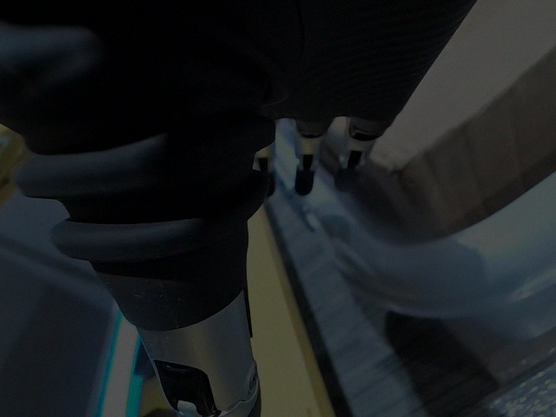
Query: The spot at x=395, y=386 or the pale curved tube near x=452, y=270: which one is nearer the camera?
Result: pale curved tube near x=452, y=270
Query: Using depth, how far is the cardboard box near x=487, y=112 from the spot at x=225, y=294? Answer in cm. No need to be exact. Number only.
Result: 13
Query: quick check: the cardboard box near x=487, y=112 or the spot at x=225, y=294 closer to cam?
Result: spot at x=225, y=294
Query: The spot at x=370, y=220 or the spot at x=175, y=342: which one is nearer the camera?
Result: spot at x=175, y=342
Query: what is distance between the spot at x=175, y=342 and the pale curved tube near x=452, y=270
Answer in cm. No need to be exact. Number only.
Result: 10
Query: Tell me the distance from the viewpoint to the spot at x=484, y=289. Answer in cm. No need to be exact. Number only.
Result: 9
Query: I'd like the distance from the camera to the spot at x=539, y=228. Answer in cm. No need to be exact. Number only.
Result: 9
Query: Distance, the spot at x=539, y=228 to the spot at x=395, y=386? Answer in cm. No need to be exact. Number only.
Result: 49
